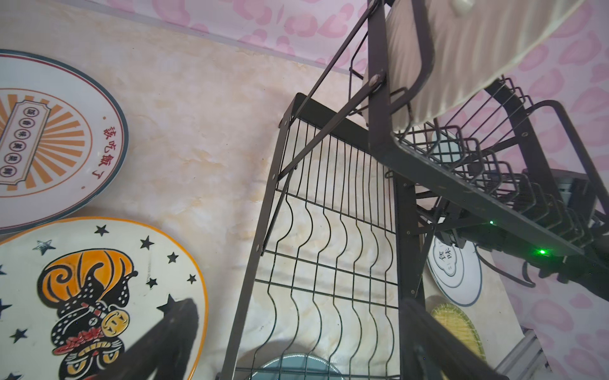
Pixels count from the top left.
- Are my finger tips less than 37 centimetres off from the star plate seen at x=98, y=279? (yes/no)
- yes
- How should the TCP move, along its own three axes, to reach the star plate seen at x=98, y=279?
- 20.7 centimetres left, 9.2 centimetres down, 10.2 centimetres forward
